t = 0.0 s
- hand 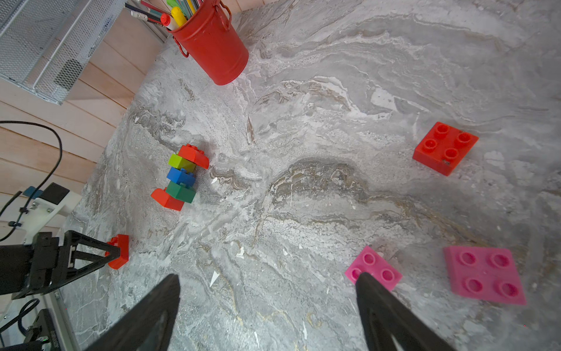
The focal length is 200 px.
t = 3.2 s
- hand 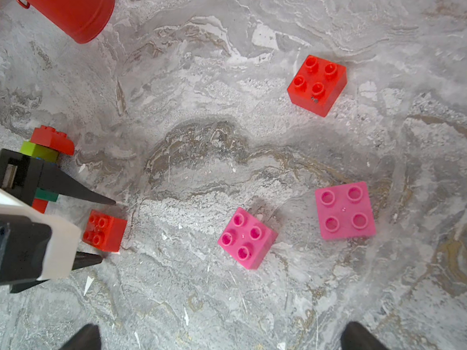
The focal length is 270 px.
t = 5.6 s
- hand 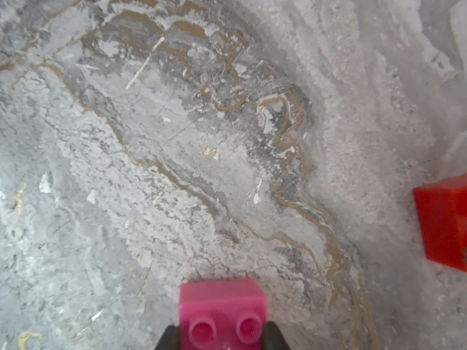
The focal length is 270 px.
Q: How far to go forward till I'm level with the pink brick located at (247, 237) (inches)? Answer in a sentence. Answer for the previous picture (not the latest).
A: Depth-wise, along the approach, the pink brick located at (247, 237) lies in front of the fingers by 4 inches.
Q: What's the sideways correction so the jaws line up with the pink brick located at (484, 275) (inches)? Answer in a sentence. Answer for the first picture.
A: The left-right offset of the pink brick located at (484, 275) with respect to the end effector is 6 inches right.
